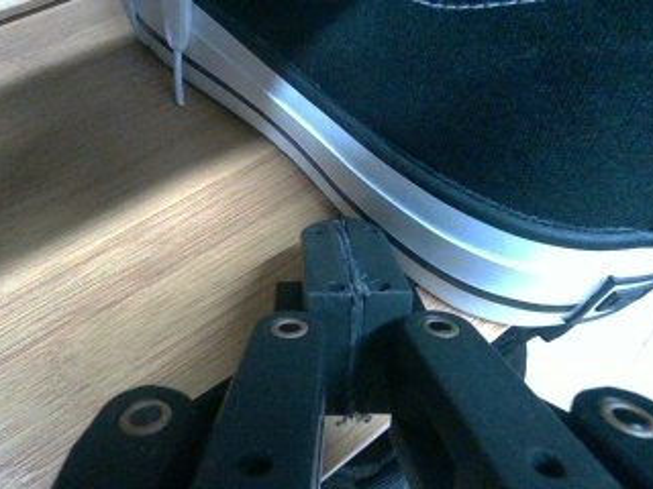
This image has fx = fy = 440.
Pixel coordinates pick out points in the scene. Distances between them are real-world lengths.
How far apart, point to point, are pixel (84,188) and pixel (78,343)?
5.0 centimeters
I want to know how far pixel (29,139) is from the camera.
14.0 centimeters
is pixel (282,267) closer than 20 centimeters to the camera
yes
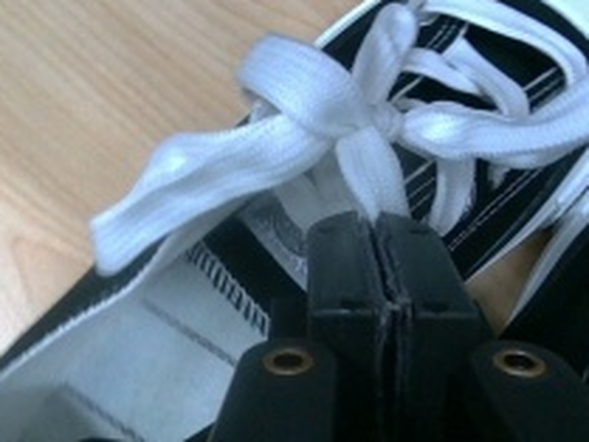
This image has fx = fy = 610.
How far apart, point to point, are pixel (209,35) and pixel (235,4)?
1.6 centimeters
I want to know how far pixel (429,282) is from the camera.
8.5 centimeters
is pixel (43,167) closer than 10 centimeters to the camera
no
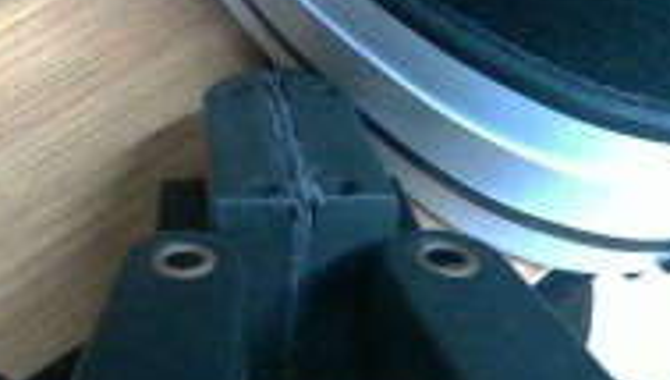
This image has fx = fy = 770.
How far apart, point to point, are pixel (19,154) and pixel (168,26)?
3.2 centimeters
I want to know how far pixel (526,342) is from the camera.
6.6 centimeters
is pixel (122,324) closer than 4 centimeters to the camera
no
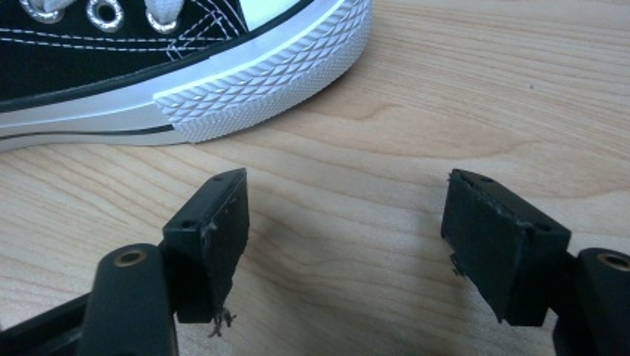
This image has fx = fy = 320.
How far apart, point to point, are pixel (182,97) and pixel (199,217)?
5.6 centimeters
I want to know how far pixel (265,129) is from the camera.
13.5 centimeters
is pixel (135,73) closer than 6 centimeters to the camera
no
